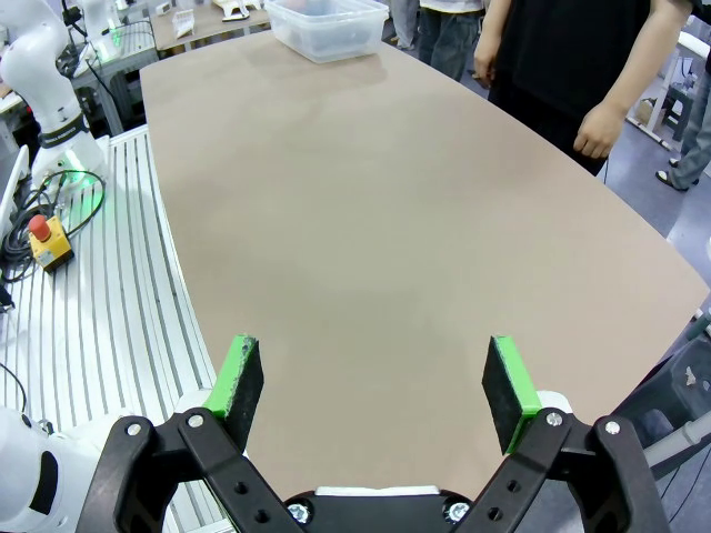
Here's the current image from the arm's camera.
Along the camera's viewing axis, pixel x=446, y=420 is 0.327 meters out.
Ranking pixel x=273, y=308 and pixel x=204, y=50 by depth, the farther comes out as pixel x=204, y=50.
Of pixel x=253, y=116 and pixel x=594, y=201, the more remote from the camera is pixel x=253, y=116.
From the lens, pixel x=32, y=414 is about 0.443 meters away.
